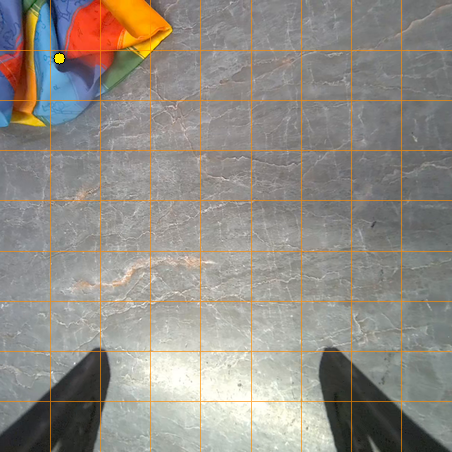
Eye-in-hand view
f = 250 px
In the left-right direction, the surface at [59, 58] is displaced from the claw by 17.3cm to the left.
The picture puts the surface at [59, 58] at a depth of 29.1cm.
